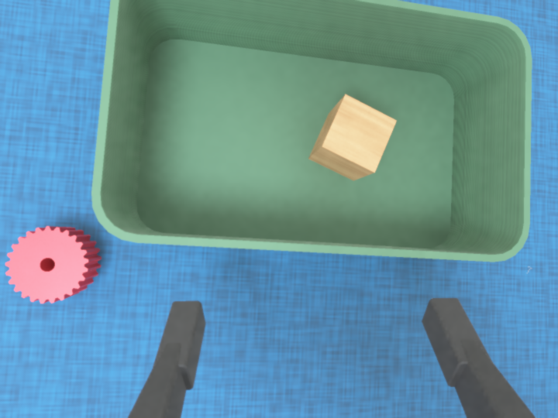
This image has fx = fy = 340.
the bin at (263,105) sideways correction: 2.2cm left
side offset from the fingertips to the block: 2.3cm right
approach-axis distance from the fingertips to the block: 6.9cm
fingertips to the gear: 12.6cm
